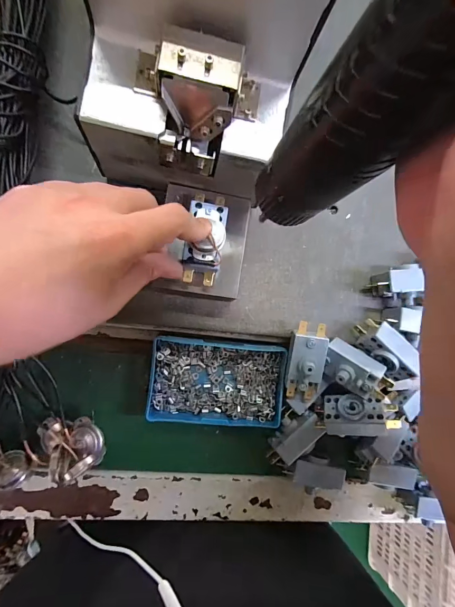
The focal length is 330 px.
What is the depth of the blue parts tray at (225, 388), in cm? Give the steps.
Endpoints: (149, 378), (283, 390)
Actual size ~ 11.8 cm
Apparent size = sqrt((283 - 149)**2 + (390 - 378)**2) = 135 px
Depth = focal length * actual size / apparent size = 330 * 11.8 / 135 = 28.8 cm
